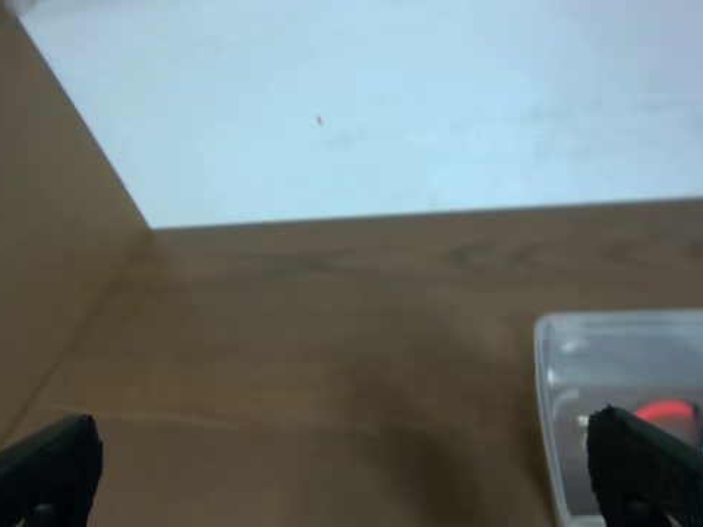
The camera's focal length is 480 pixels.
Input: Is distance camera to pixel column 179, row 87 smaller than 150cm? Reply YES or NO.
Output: YES.
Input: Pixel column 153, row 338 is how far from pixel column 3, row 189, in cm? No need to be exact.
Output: About 25cm.
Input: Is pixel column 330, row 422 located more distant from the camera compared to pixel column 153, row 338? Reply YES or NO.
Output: NO.
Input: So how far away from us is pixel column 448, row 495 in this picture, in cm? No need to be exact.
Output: About 42cm.
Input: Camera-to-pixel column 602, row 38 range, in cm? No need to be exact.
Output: About 51cm.
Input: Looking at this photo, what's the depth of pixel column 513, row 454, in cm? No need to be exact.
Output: About 43cm.
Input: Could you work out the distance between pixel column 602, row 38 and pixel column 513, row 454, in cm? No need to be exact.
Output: About 44cm.
